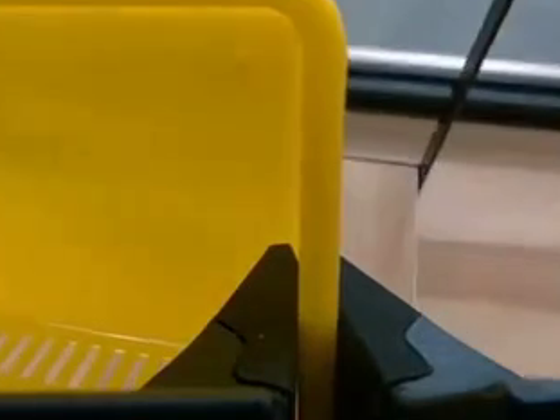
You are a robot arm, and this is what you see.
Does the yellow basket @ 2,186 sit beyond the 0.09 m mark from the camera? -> Yes
